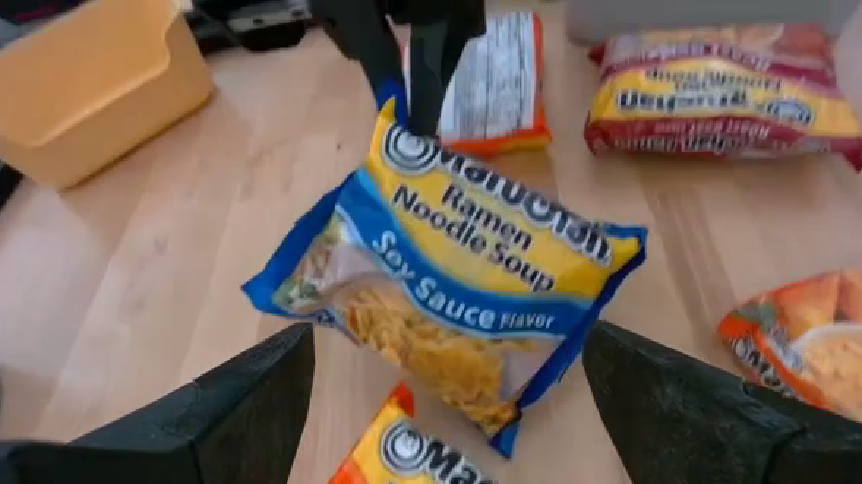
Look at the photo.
Q: What's the remaining forward stroke to the blue-and-yellow noodle packet?
A: 7.1 centimeters
